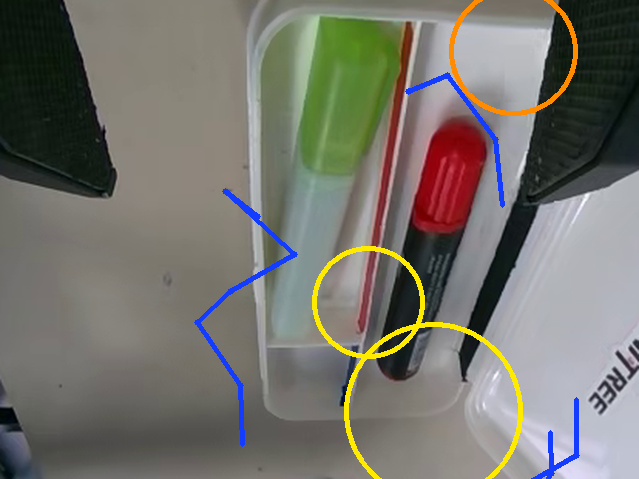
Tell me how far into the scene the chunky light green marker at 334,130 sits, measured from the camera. 16 centimetres
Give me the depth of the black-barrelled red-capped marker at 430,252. 20 centimetres
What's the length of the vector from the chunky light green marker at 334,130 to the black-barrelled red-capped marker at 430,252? 6 centimetres
